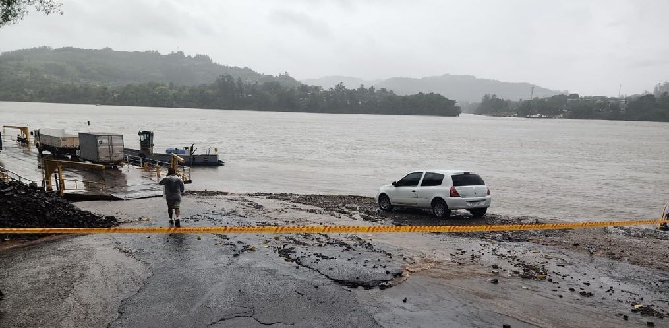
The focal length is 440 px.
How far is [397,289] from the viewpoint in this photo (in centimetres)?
737

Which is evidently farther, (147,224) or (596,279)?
(147,224)

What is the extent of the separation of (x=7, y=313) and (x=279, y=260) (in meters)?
4.31

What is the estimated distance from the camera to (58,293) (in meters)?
6.77

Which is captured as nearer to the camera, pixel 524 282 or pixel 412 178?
pixel 524 282

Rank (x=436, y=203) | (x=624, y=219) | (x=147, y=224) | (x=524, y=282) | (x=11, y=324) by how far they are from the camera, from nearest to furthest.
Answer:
(x=11, y=324), (x=524, y=282), (x=147, y=224), (x=436, y=203), (x=624, y=219)

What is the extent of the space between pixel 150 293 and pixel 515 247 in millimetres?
8176

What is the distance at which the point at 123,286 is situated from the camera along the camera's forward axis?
721 cm

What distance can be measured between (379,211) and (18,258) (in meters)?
11.4

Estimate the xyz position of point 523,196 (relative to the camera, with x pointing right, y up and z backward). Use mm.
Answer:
(12088, -2106, -28297)

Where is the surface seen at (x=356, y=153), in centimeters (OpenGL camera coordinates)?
(312, 147, -6159)

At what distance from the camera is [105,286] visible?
7.14 meters

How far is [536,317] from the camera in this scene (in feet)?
20.9

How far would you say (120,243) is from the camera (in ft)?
31.6

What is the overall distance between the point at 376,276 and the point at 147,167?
25.5m

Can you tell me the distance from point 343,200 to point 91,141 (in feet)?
63.3

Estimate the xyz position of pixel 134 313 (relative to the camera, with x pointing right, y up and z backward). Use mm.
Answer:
(-2792, -2083, -6191)

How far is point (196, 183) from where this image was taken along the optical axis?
31.5 m

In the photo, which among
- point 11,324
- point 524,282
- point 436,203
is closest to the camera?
point 11,324

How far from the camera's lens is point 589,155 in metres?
65.5

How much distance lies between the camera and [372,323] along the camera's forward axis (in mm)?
6004

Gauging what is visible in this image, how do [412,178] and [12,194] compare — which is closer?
[12,194]

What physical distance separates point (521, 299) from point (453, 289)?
1055 millimetres
